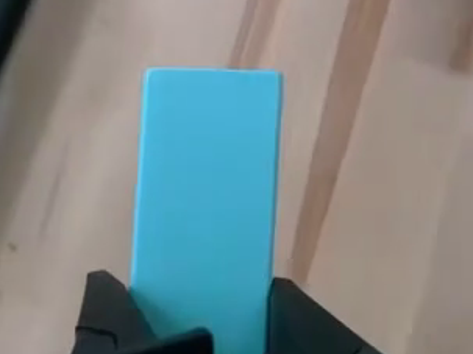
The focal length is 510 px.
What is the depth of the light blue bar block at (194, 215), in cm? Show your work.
Physical size ≈ 2.7 cm
Edge pixels: (133, 212), (275, 221)
Size in pixels = sqrt((275 - 133)^2 + (221 - 212)^2) = 142 px
Distance from the camera = focal length * physical size / size in pixels = 510 * 2.7 / 142 = 9.7 cm
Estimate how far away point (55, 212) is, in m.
0.192
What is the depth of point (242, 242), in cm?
9.6
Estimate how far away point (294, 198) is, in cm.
19.6
